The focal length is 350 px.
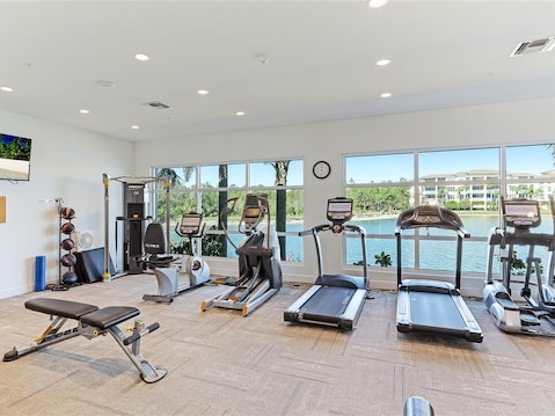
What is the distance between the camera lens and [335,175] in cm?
661

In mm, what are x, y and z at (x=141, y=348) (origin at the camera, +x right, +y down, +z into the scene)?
(-1406, 1446, 3455)

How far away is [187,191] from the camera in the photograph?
785 centimetres

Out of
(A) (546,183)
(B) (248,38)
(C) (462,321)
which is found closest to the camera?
(B) (248,38)

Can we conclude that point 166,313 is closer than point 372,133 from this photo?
Yes

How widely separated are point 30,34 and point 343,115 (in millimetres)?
4680

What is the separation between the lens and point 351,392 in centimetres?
277

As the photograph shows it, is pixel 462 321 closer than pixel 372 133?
Yes

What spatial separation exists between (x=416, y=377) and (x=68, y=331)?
3260 mm

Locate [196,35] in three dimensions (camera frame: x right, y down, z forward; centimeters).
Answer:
(-76, -161, 316)

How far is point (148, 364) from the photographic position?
2.91m

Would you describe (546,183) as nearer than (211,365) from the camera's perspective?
No

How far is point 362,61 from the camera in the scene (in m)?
3.93

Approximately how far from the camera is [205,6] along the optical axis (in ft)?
8.90

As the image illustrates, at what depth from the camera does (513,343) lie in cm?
387

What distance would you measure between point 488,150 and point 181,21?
208 inches

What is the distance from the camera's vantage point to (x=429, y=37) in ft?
11.2

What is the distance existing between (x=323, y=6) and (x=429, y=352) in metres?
3.35

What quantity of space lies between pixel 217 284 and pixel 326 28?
15.5 feet

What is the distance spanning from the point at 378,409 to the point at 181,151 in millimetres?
6550

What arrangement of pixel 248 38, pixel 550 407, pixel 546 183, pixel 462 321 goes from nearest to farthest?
pixel 550 407, pixel 248 38, pixel 462 321, pixel 546 183

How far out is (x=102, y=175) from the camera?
282 inches

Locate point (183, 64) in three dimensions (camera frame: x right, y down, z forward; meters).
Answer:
(-1.06, -1.62, 3.80)
